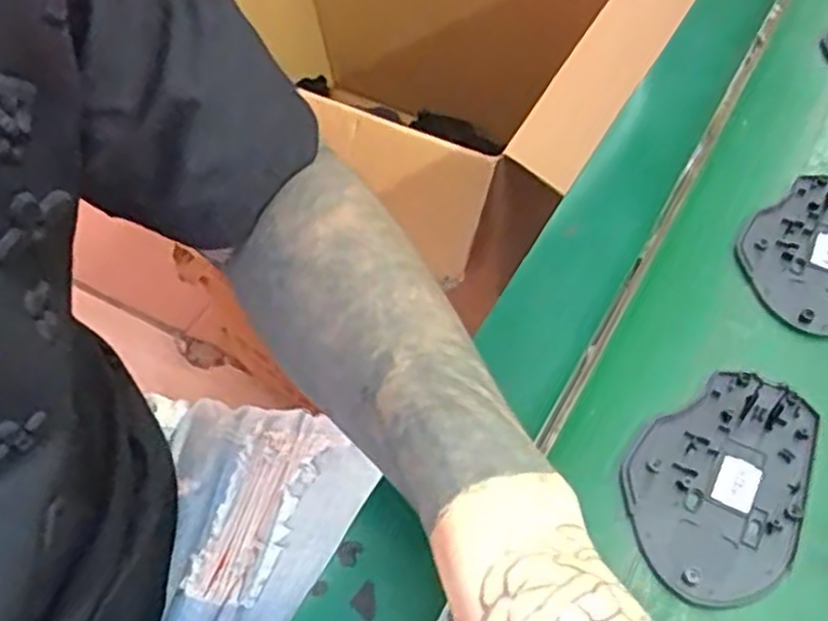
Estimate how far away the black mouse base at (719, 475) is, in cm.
32.7
